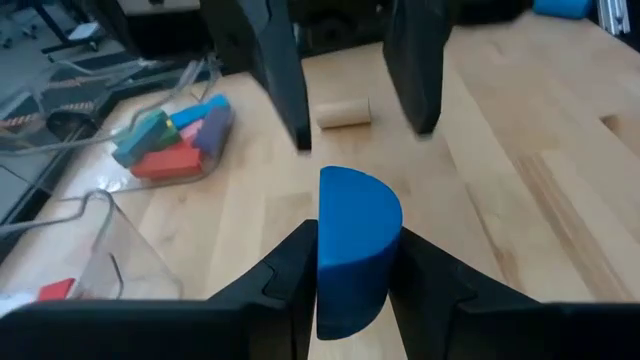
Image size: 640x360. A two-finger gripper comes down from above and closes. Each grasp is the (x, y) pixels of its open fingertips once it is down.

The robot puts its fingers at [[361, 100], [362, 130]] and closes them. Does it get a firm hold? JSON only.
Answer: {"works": true}

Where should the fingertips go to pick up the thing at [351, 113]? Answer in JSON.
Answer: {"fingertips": [[309, 124], [378, 113]]}

